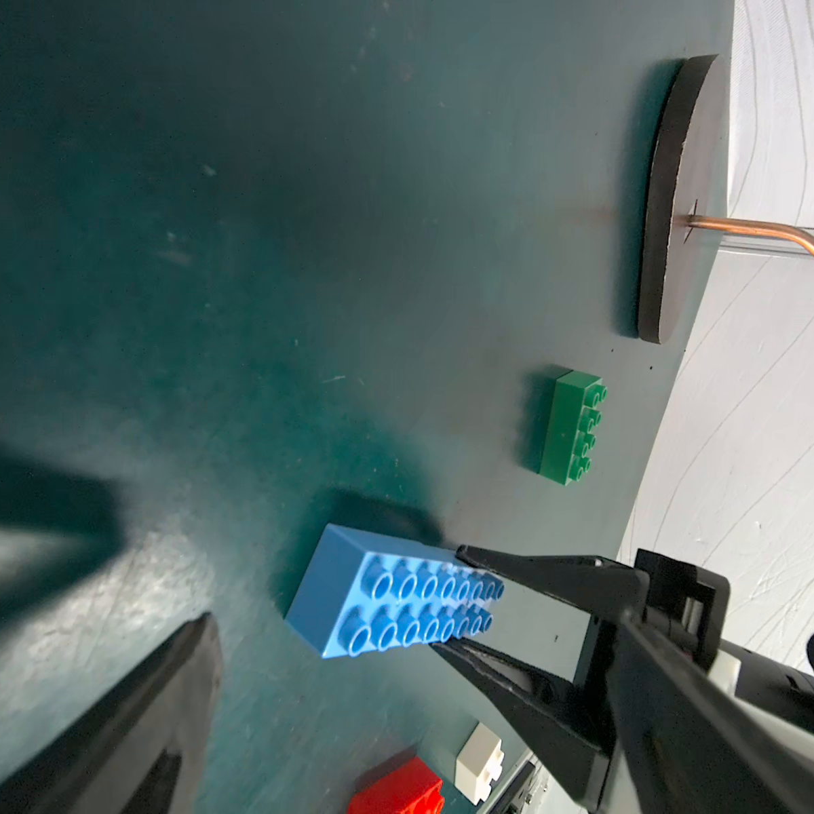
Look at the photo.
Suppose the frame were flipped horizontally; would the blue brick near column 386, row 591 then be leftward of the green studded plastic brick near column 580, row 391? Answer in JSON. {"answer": "no"}
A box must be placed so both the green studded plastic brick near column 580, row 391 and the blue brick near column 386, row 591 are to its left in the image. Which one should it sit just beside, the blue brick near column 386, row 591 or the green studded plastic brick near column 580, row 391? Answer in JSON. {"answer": "the green studded plastic brick"}
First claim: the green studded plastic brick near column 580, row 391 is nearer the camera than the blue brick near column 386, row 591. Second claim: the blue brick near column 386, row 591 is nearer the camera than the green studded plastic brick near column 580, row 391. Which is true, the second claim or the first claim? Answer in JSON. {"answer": "the second claim"}
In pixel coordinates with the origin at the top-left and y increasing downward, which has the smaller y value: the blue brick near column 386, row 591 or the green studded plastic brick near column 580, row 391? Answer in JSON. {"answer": "the green studded plastic brick"}
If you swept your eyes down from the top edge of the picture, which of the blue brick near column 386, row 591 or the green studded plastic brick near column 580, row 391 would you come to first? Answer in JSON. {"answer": "the green studded plastic brick"}
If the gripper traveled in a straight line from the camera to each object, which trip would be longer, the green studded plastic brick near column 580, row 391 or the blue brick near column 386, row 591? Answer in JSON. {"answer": "the green studded plastic brick"}
